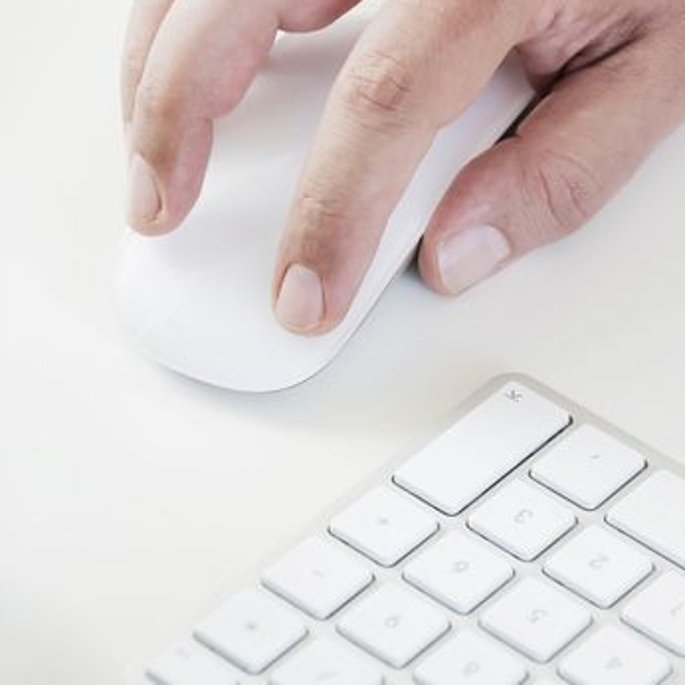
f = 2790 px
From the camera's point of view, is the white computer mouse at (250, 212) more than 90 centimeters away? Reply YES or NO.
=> NO
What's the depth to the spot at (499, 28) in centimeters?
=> 54.0
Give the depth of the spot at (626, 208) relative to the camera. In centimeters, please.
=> 56.2
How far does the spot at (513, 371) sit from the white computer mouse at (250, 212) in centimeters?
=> 5.8
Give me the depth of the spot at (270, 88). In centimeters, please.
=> 55.8
